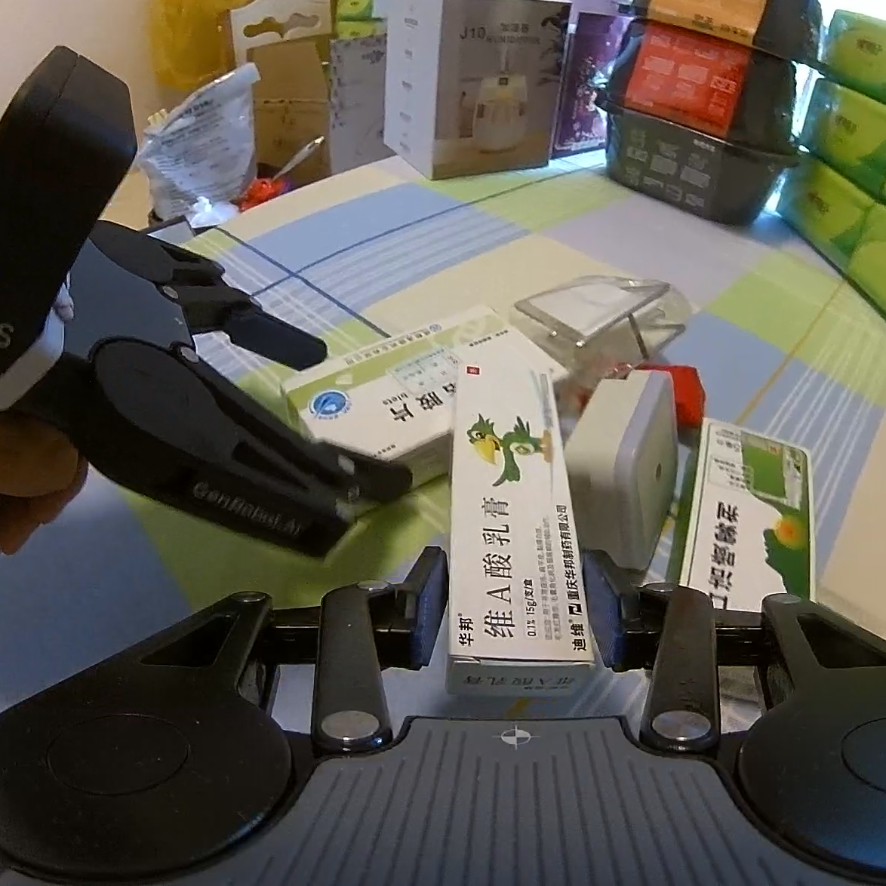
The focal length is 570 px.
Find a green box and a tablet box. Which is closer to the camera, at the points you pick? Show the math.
Green box: at (853, 131), depth ≈ 39.3 cm
Tablet box: at (518, 604), depth ≈ 12.6 cm
Comparison: 12.6 < 39.3
Answer: tablet box
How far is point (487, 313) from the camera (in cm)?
29.6
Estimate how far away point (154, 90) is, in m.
1.13
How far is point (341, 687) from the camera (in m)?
0.07
